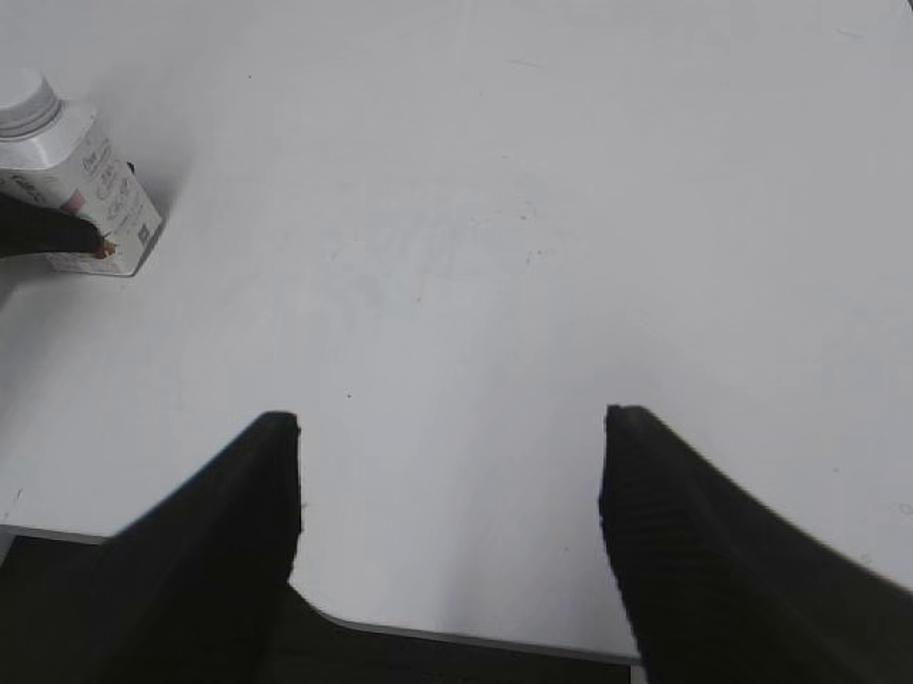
<question>The bottle closer than 20 cm to the fingertips? Yes or no?</question>
<answer>No</answer>
